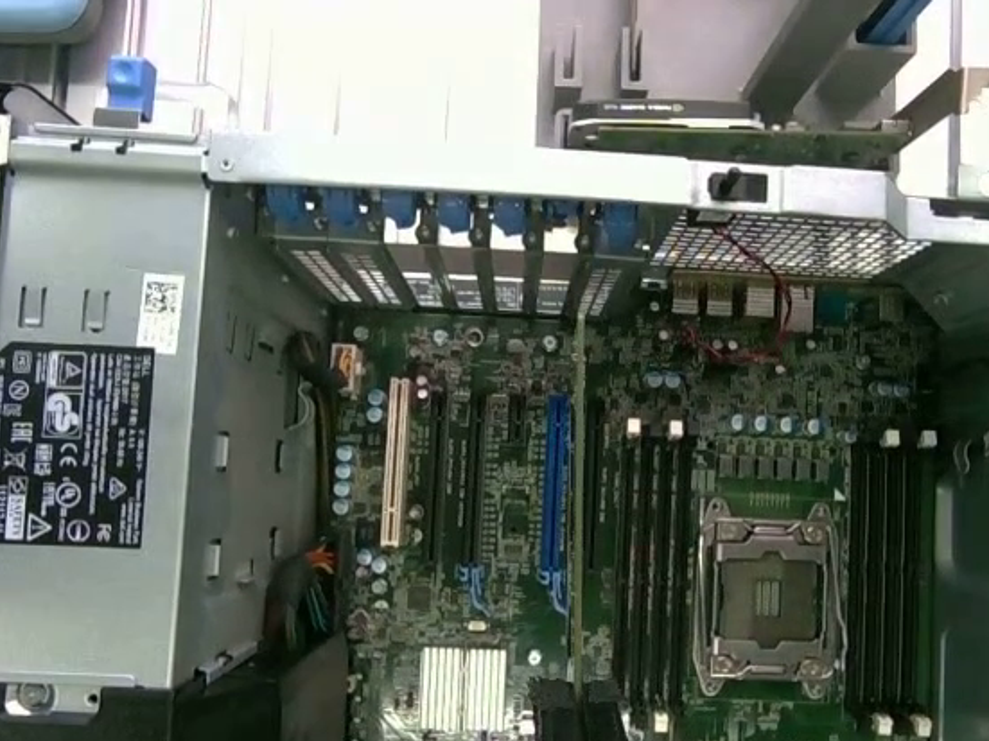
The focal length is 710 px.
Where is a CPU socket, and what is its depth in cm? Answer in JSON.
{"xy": [767, 600], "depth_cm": 37.0}
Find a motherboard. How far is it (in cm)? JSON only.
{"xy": [727, 438], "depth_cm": 37.7}
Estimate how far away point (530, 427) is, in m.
0.374
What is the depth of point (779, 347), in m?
0.381
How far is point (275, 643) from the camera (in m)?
0.295
